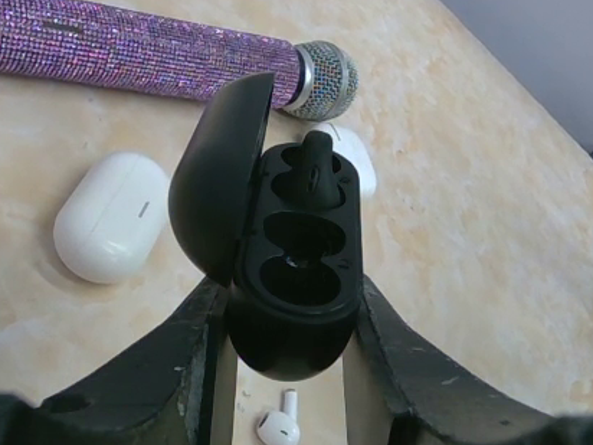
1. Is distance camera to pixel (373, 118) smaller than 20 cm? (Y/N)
N
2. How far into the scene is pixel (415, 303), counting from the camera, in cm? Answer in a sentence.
Pixel (415, 303) is at a depth of 38.5 cm.
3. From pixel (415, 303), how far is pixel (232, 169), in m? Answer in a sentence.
As the crow flies, pixel (415, 303) to pixel (232, 169) is 0.290 m.
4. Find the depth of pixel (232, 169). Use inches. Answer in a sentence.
The z-distance from the camera to pixel (232, 169) is 4.5 in.
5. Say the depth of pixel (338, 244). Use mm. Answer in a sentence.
Pixel (338, 244) is at a depth of 123 mm.
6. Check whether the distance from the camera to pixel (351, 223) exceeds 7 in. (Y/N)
N
